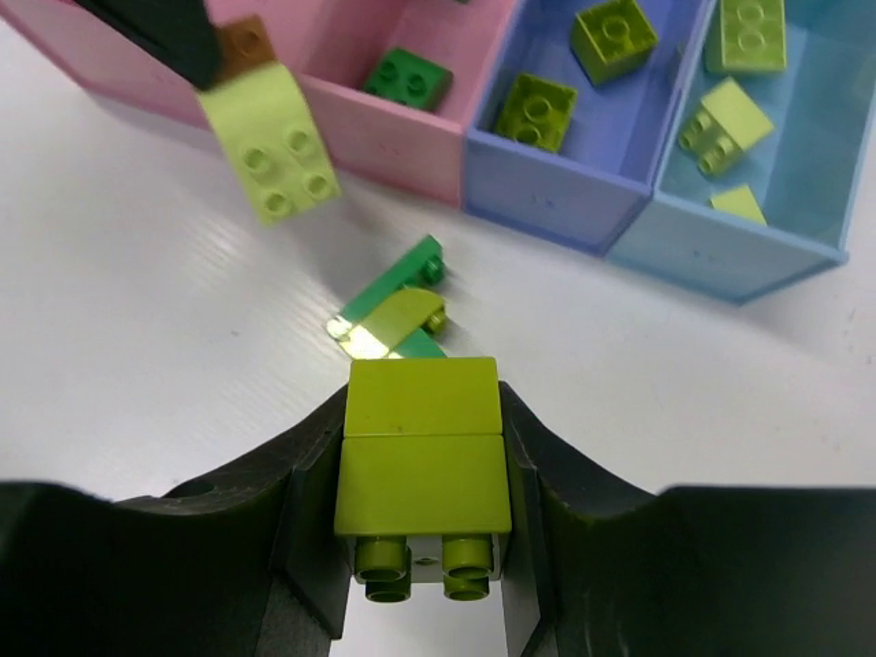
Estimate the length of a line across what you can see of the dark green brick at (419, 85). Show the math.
Physical span ≈ 3.7 cm
Endpoints: (376, 67), (444, 96)
Span in pixels = √((444 - 376)² + (96 - 67)²) = 74 px
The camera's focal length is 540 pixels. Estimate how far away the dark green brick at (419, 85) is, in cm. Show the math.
Depth = focal length × physical span / span in pixels = 540 × 3.7 / 74 = 27.0 cm
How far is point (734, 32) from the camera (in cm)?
27.0
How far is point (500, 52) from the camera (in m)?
0.216
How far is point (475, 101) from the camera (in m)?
0.210
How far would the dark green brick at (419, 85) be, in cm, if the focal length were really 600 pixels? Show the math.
Depth = focal length × physical span / span in pixels = 600 × 3.7 / 74 = 30.0 cm
